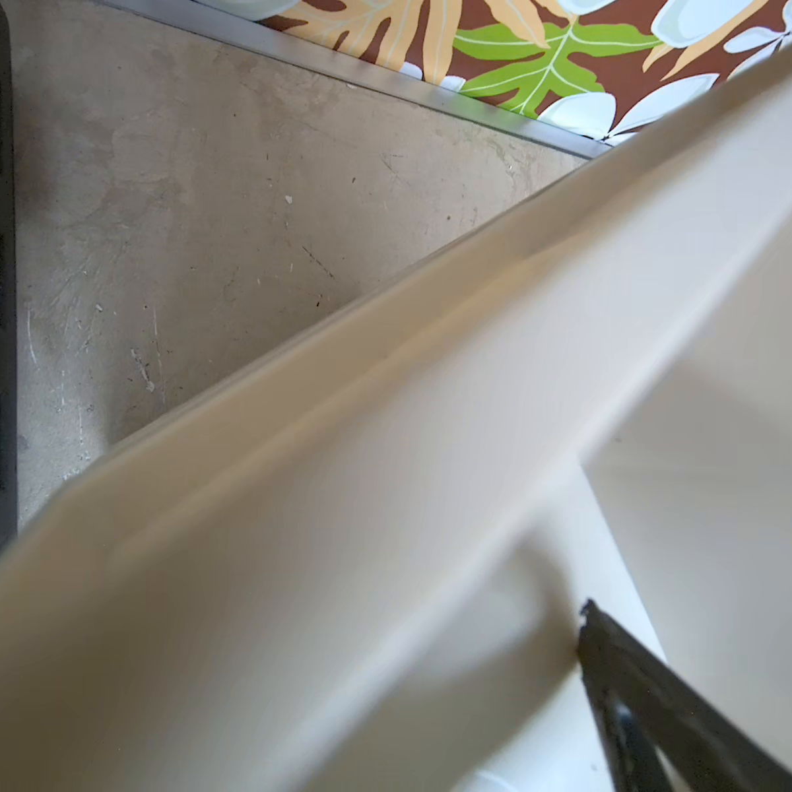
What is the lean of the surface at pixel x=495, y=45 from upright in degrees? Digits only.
1

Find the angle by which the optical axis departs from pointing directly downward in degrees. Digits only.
32

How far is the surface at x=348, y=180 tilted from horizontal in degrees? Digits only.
0

